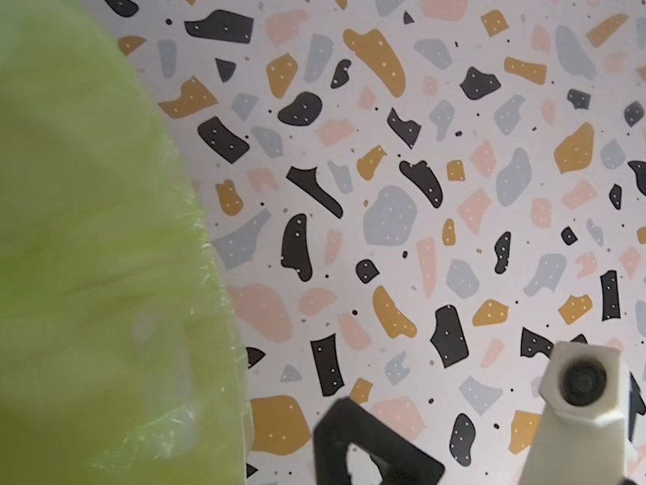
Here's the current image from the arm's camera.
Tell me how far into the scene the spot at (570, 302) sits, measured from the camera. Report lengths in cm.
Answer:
49.6 centimeters
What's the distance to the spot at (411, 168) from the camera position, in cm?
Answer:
51.0 centimeters
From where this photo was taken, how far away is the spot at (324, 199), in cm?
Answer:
50.6 centimeters
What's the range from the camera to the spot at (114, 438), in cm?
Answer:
32.5 centimeters
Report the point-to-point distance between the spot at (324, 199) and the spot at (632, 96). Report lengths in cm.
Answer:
36.6 centimeters
